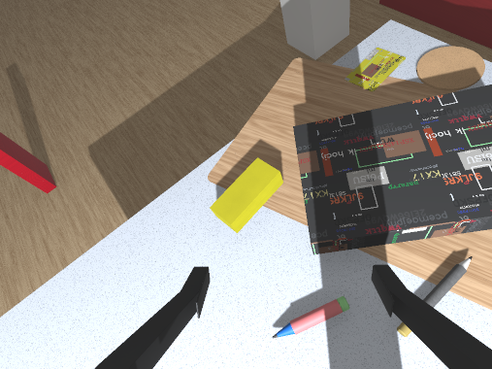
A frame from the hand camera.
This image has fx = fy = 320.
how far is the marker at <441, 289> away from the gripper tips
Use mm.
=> Estimated at 230 mm.
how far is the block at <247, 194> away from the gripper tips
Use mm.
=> Estimated at 247 mm.
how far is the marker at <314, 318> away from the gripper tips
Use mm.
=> Estimated at 185 mm.
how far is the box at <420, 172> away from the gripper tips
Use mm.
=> Estimated at 262 mm.
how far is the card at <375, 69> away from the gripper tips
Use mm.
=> Estimated at 447 mm.
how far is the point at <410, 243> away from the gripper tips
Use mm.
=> Estimated at 245 mm.
